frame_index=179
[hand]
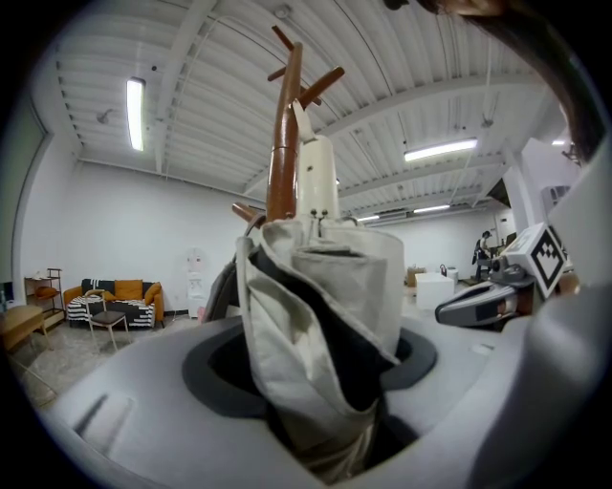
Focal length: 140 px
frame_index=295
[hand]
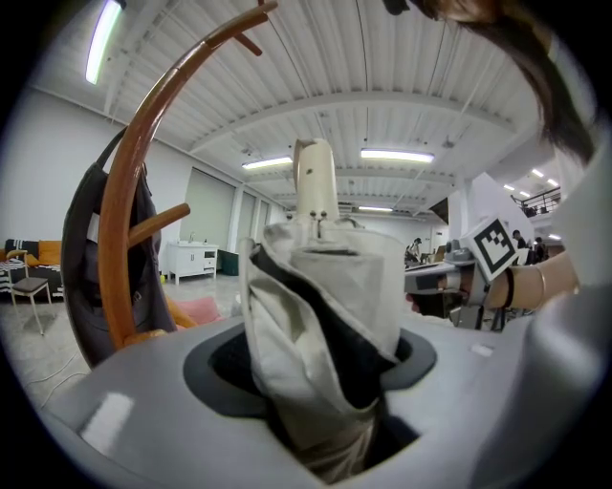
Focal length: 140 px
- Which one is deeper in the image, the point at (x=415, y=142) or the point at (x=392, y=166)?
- the point at (x=392, y=166)
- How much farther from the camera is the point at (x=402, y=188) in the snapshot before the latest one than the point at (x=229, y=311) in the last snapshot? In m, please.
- 1.5 m
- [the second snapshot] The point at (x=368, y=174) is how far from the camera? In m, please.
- 2.9 m
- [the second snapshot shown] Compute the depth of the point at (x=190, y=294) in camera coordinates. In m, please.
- 1.8 m
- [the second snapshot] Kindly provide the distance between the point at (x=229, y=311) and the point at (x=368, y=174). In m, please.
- 3.7 m
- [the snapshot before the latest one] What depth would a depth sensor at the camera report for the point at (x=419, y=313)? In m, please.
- 2.1 m
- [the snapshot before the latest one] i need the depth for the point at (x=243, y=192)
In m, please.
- 3.1 m
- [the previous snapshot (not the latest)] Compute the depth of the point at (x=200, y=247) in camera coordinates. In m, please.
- 2.4 m
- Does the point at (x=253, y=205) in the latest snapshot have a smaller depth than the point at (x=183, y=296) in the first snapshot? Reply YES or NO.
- NO
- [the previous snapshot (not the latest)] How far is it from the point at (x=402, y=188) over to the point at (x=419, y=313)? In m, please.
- 3.0 m
